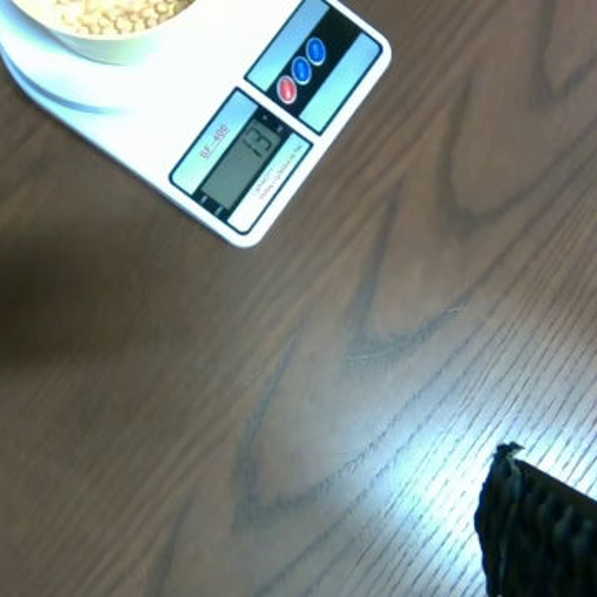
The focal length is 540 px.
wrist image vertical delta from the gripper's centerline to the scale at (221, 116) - 3.0cm up
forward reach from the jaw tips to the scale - 24.7cm
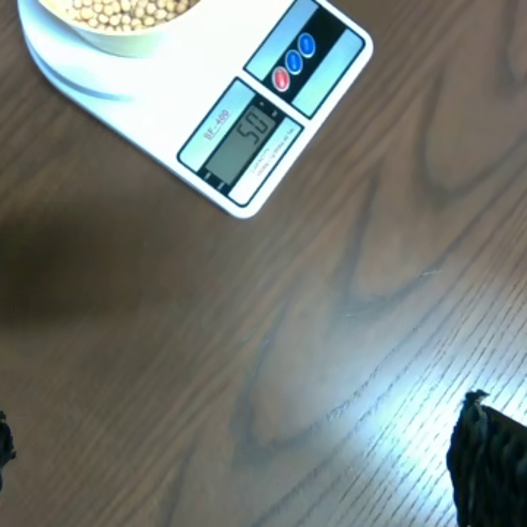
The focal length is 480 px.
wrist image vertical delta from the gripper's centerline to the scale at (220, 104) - 3.0cm up
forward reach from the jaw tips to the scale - 24.9cm
